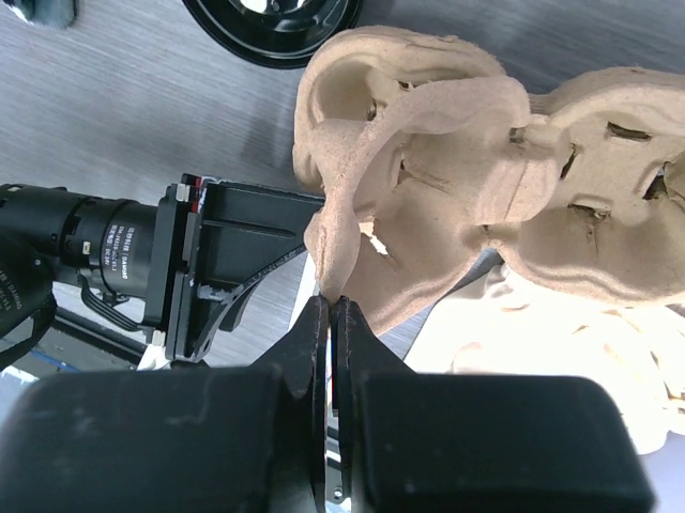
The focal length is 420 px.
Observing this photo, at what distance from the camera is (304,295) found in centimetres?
35.8

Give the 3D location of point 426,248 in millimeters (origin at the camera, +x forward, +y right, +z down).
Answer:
(182, 36, -3)

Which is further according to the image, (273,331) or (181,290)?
(273,331)

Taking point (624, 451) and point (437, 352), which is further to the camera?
point (437, 352)

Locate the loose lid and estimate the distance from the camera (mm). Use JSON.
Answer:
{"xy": [278, 31], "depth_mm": 211}

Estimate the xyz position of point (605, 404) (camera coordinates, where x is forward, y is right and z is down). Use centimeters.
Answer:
(3.4, 2.1, 1.2)

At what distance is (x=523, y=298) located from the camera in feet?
0.915

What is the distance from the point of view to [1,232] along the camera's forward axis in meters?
0.207

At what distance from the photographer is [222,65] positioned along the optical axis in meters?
0.275

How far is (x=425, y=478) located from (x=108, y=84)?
1.151 feet

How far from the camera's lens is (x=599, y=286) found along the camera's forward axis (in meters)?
0.198

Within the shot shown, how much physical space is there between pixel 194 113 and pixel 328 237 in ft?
0.708

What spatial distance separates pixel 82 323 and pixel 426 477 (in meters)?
0.539

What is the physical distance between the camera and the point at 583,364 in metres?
0.300

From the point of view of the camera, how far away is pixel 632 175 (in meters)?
0.199

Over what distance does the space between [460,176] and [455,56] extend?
48 mm

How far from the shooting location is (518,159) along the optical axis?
16.7 cm

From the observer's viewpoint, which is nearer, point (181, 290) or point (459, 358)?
point (181, 290)
